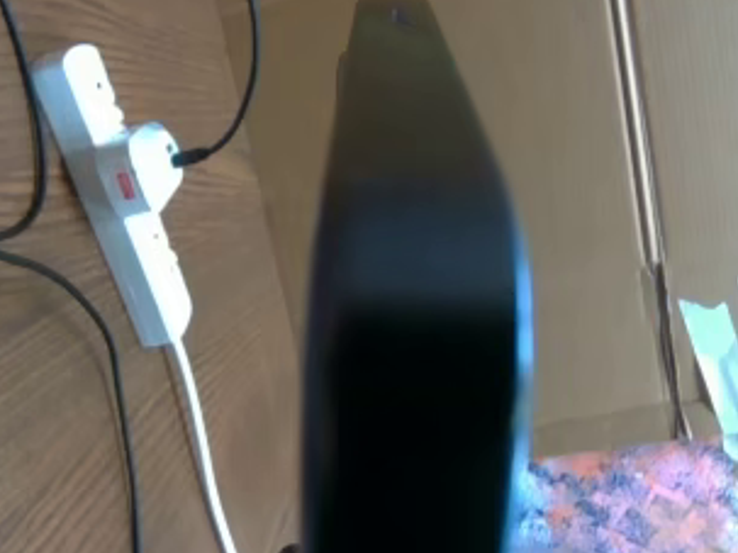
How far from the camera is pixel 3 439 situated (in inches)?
15.04

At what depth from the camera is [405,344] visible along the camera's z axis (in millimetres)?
46

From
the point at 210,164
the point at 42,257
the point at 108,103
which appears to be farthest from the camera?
the point at 210,164

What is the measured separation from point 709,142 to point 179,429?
2.199 feet

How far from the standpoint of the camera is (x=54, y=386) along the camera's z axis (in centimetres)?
43.5

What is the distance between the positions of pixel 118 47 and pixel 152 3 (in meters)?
0.119

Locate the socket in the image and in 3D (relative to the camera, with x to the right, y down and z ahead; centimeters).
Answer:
(118,183), at (-15.5, -5.7, 48.6)

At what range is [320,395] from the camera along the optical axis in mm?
47

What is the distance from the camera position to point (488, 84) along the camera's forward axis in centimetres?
91.9

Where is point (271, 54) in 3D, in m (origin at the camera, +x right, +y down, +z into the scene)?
(-0.116, -0.261, 0.940)

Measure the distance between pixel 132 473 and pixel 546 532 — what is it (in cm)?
66.8

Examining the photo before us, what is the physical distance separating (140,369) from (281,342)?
378mm

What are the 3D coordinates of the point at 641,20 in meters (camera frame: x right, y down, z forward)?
(0.299, -0.281, 0.890)

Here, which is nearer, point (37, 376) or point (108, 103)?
point (37, 376)

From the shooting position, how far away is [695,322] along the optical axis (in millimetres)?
945

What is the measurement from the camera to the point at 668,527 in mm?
994

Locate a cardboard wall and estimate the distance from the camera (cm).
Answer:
[658, 13], 88.7 cm

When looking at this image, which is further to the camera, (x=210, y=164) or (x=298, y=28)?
(x=298, y=28)

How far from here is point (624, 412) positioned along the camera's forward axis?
3.195 feet

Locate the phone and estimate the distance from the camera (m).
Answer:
(398,305), 0.046 m
